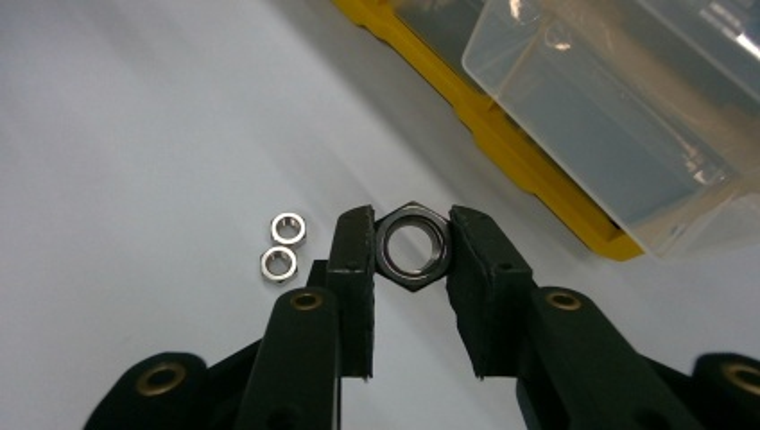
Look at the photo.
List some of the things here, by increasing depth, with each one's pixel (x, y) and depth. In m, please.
- small silver nut: [266, 260]; 0.229 m
- small silver nut: [296, 221]; 0.240 m
- yellow clear plastic organizer: [495, 135]; 0.272 m

